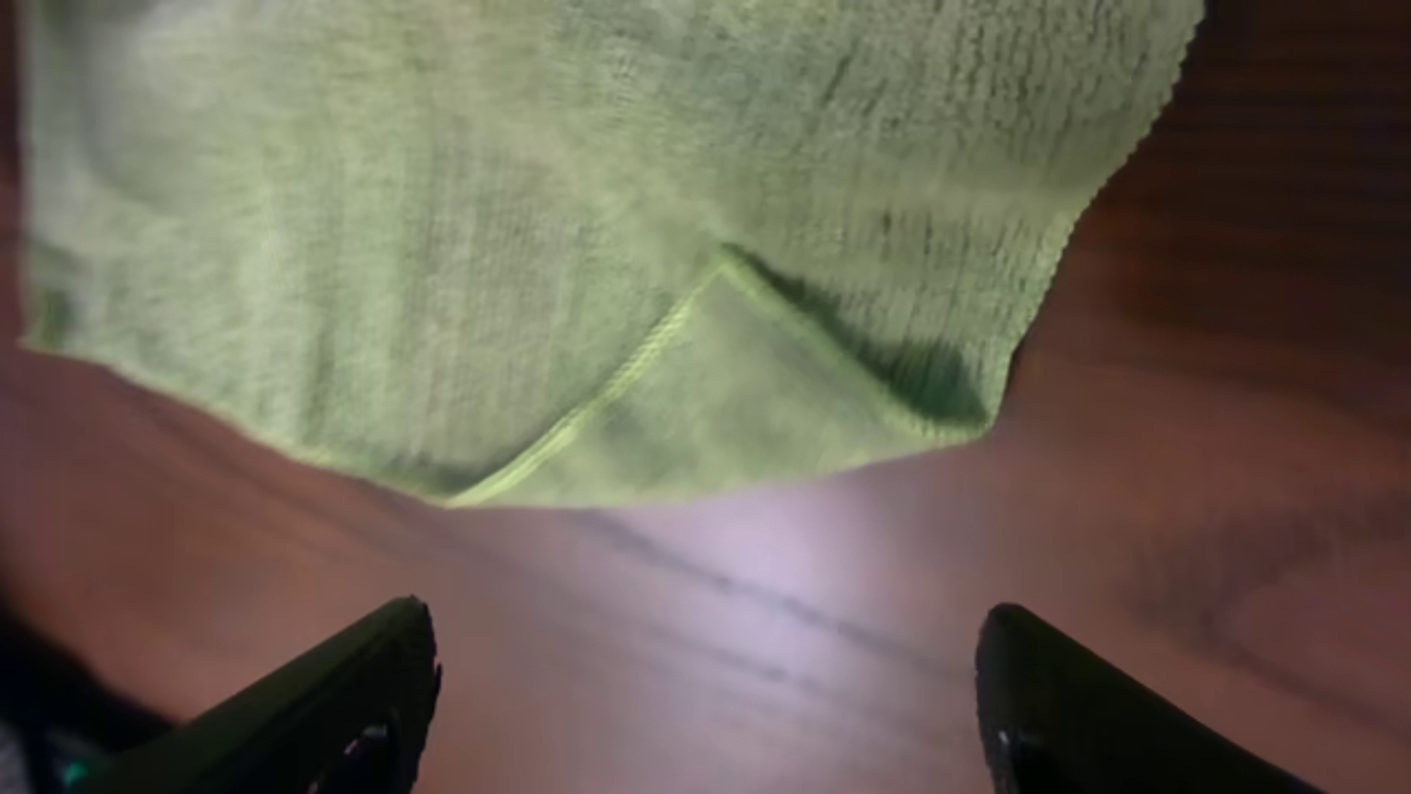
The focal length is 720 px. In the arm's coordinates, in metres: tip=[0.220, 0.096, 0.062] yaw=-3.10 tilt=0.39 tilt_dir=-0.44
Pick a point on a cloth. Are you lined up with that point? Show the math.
Cloth: pixel (556, 252)
Spot straight below the gripper: (815, 469)
Error right in the image ≈ -0.067 m
Error up in the image ≈ 0.047 m
Image right, in the arm's axes = (cos(yaw), sin(yaw)) = (cos(-3.10), sin(-3.10)) = (-0.999, -0.042)
Image up, in the arm's axes = (-sin(yaw), cos(yaw)) = (0.042, -0.999)
Move = error right × image right + error up × image up = -0.067 × (-0.999, -0.042) + 0.047 × (0.042, -0.999) = (0.069, -0.044) m
Target = tip + move = (0.220, 0.096) + (0.069, -0.044) = (0.289, 0.052) m
Distance to move = √(0.069² + (-0.044)²) = 0.082 m
Lined up (within 0.02 m)? 0.082 ≥ 0.02, so no
